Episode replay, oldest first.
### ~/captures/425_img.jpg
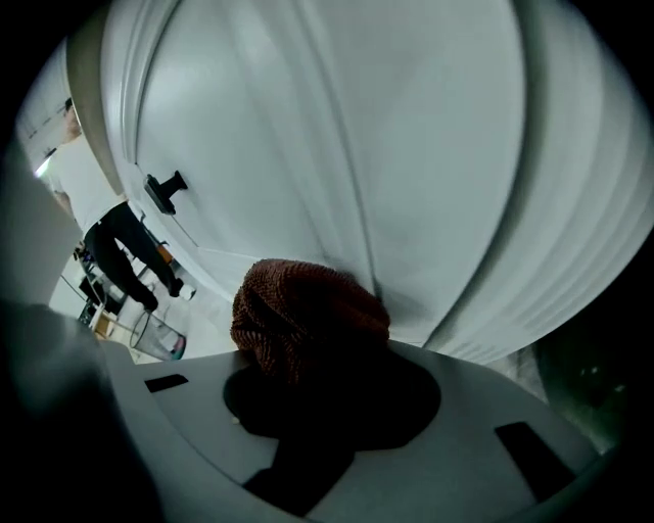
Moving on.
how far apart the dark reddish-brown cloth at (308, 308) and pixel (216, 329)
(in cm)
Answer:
92.9 centimeters
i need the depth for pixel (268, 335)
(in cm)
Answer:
I'd estimate 7.5 centimeters.
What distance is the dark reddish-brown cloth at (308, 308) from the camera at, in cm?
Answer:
The camera is 7.9 centimeters from the dark reddish-brown cloth at (308, 308).
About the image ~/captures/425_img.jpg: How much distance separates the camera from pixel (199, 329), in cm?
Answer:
About 70.8 centimeters.
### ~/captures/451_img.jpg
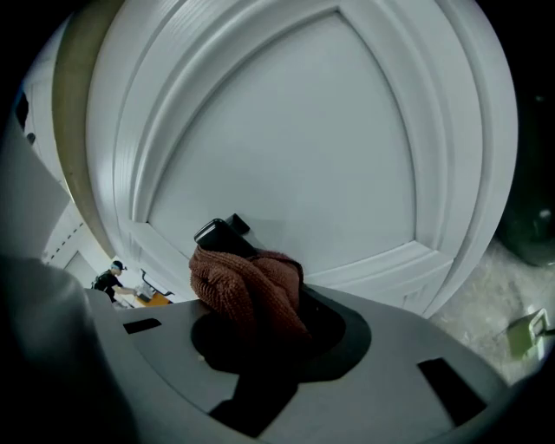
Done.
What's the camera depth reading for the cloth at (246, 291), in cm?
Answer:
About 6.7 centimeters from the camera.
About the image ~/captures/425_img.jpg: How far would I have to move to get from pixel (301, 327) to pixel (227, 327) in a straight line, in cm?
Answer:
I'd say 86.8 centimeters.
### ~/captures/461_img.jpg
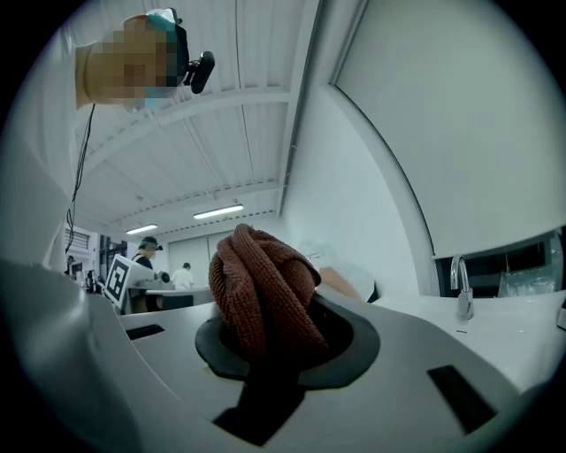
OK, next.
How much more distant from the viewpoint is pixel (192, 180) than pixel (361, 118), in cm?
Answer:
Around 137.9 centimeters, I think.
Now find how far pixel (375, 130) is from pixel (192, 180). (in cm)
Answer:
~275.9 centimeters
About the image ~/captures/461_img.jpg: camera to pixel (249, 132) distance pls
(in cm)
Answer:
158.8 centimeters.
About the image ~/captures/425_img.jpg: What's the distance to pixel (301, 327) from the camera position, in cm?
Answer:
Looks like 7.4 centimeters.
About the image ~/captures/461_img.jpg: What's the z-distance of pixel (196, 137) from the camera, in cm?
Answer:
That's 139.3 centimeters.
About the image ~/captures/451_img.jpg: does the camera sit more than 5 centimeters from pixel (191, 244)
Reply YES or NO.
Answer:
YES
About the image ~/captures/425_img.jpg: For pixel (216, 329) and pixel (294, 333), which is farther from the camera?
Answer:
The more distant is pixel (216, 329).
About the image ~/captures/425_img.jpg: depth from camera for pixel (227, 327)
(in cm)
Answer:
Approximately 68.4 centimeters.
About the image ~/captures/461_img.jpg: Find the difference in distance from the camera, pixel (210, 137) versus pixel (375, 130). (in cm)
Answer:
About 78.2 centimeters.
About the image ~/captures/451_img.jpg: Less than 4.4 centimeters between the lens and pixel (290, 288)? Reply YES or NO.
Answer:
NO
